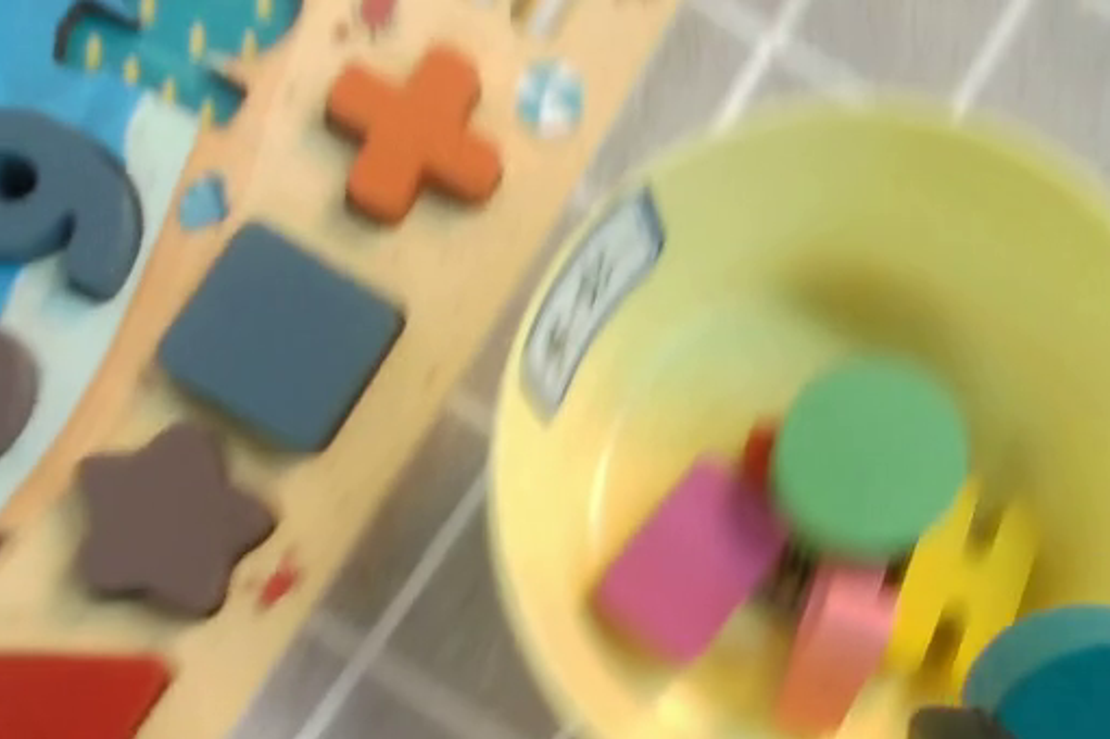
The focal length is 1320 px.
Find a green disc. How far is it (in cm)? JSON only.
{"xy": [869, 455], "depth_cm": 23.9}
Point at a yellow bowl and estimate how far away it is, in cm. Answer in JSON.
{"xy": [1085, 264], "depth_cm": 24.0}
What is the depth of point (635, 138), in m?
0.27
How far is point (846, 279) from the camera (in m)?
0.26
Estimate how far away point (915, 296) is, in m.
0.26
